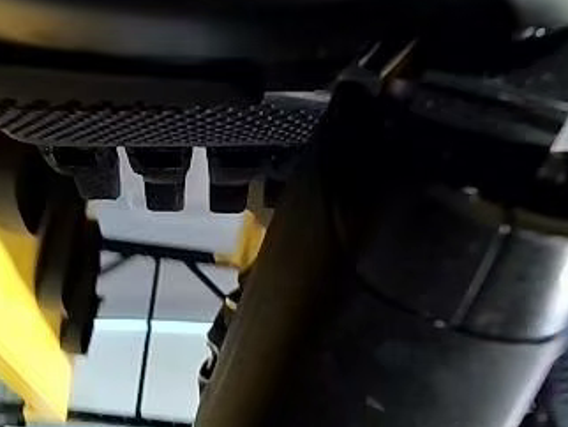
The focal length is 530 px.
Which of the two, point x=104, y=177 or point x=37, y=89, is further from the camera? point x=104, y=177
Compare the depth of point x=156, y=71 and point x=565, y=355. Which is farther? point x=565, y=355
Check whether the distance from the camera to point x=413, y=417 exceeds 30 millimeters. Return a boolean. True
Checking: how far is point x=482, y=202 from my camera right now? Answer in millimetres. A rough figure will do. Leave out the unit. 58
